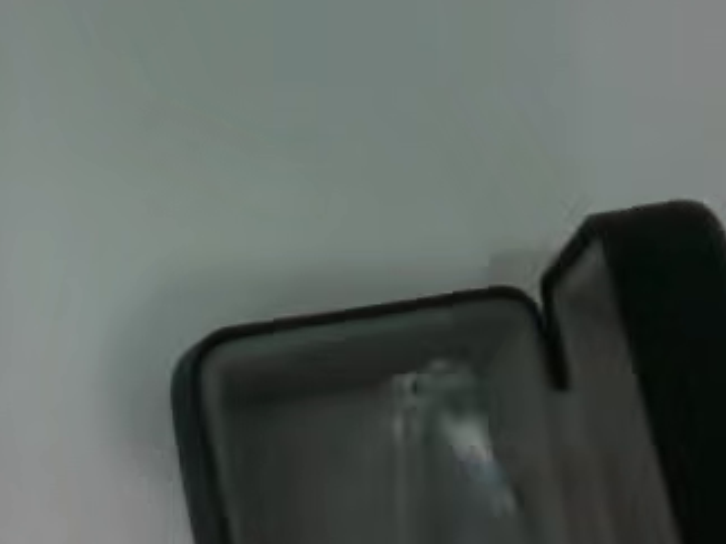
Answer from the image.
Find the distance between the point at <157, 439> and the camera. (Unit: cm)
22.3 centimeters
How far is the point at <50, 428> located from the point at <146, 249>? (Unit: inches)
1.3 inches
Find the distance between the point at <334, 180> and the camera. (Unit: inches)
9.3 inches
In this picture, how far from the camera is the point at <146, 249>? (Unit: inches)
8.9 inches
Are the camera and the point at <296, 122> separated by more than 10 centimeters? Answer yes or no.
yes
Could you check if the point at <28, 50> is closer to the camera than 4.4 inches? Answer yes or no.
no
